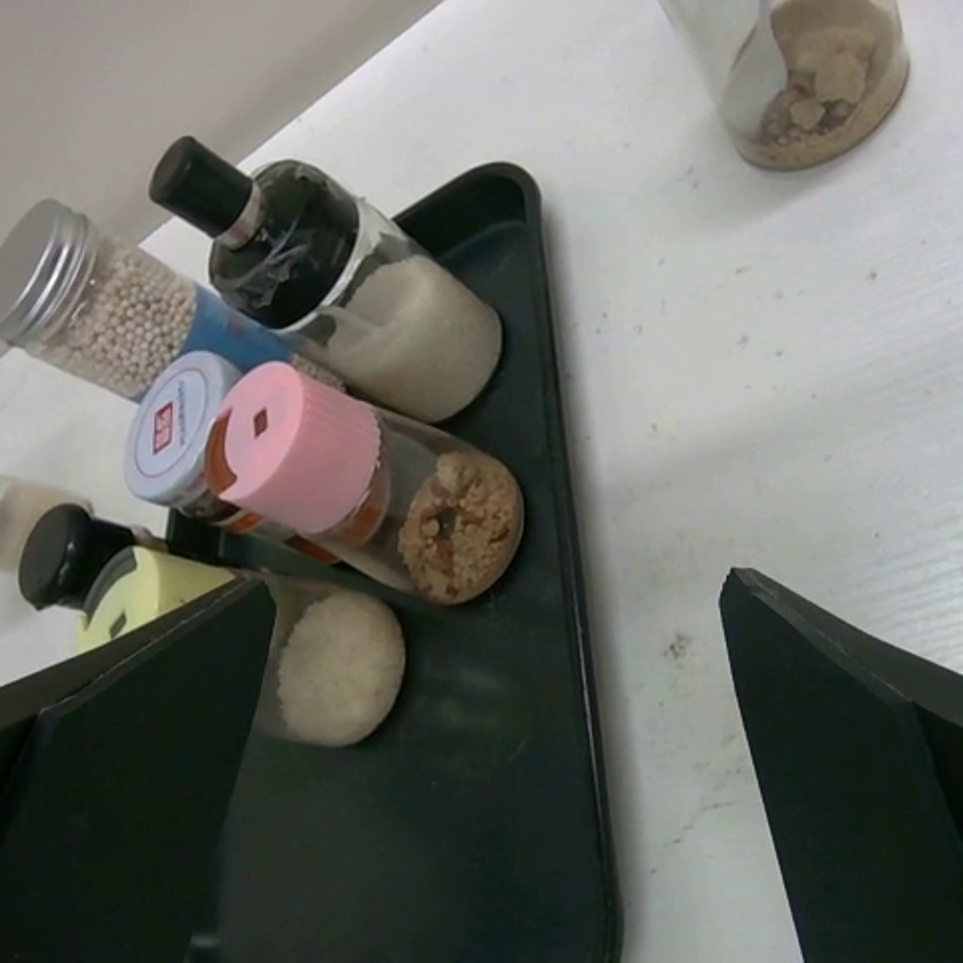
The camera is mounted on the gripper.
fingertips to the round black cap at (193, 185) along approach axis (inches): 6
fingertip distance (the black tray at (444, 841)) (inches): 7
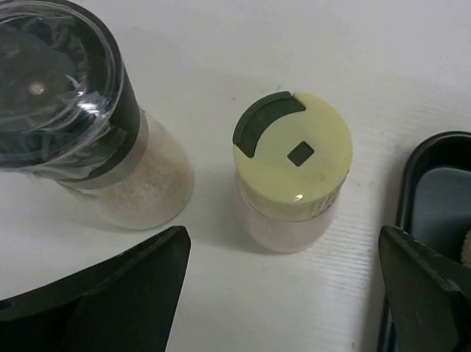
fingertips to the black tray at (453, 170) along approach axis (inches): 4
